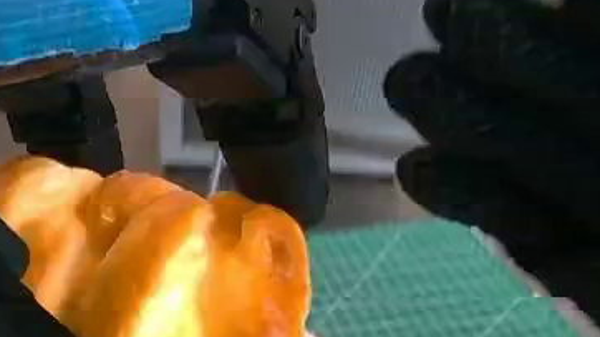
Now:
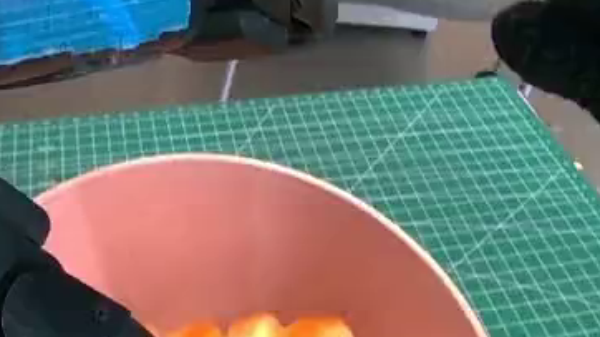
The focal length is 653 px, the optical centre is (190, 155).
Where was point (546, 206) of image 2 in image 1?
[511, 330]
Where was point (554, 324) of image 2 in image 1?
out of view
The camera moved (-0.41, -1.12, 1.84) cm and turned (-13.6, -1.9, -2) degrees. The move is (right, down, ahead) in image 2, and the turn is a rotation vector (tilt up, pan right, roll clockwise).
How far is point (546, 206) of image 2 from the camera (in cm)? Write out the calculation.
Same point in image 1: (511, 330)
Lens distortion: small
Corrected for the turn = (511, 330) rotated by (13.6, 1.9, 2) degrees = (523, 184)
Parallax in x = 523 − 546 = -23 px
Pixels from centre = 523 − 190 = 333 px
Depth = (focal length × move right − pixels from centre × move ahead) / parallax = (653 × (-0.41) − 333 × 1.84) / (-23) = (-267.73 − 612.72) / (-23) = -880.45 / (-23) = 38.3 cm
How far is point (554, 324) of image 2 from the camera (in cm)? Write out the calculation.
Same point in image 1: out of view, so can't triangulate
Estimated depth ≈ 32.9 cm
